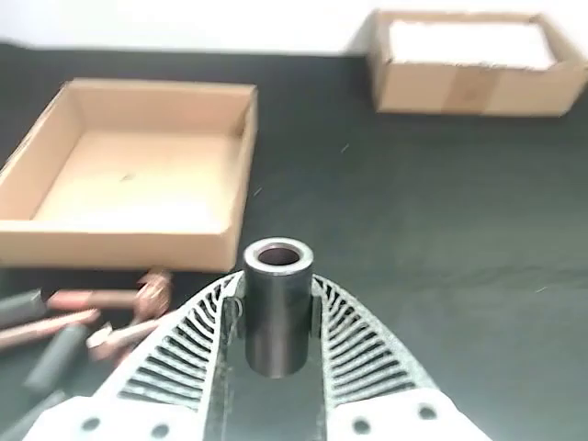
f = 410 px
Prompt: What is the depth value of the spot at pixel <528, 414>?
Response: 8.5in

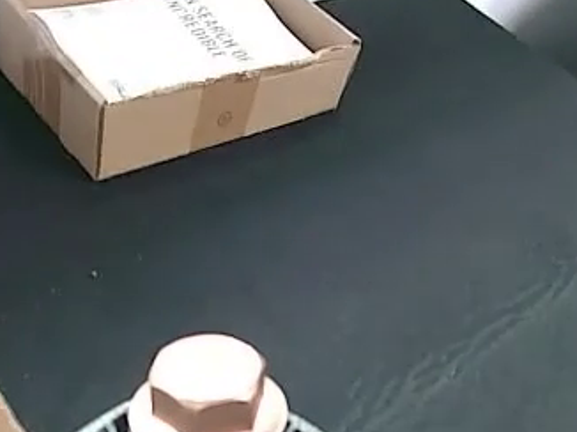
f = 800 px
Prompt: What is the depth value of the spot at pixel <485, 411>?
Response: 15.2in

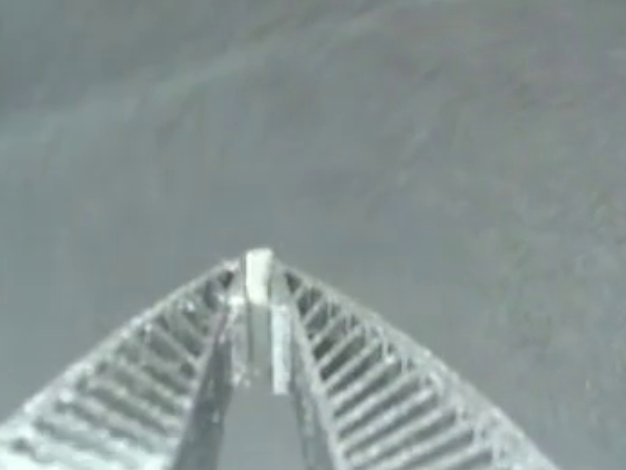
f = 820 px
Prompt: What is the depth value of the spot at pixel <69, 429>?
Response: 3.7in

